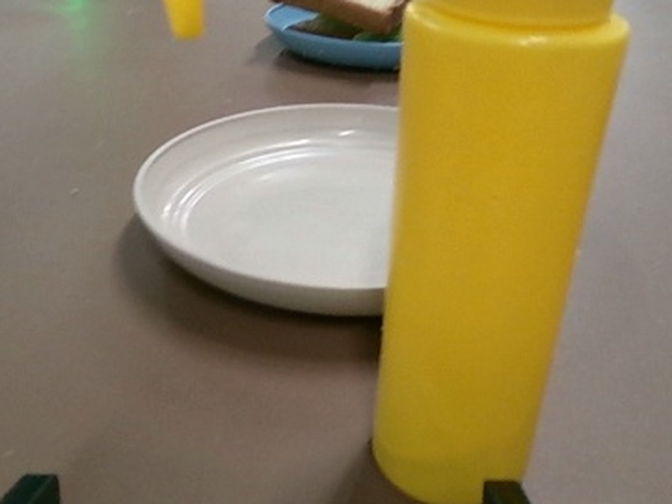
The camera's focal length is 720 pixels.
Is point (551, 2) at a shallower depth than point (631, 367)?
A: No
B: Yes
B
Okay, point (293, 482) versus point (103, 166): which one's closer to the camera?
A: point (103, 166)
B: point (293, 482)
B
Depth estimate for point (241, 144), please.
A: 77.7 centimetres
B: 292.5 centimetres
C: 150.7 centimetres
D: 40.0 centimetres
D
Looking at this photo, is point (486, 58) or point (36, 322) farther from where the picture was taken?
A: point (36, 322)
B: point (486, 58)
A
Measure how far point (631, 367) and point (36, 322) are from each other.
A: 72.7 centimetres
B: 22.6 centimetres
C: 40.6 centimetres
B
